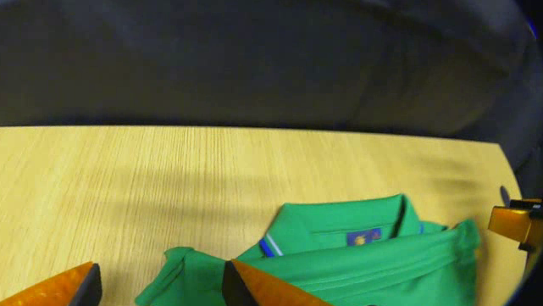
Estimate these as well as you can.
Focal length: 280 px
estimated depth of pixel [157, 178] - 29.0 centimeters
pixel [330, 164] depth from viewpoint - 38.6 centimeters
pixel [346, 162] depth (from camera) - 39.5 centimeters
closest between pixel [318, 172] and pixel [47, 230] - pixel [47, 230]
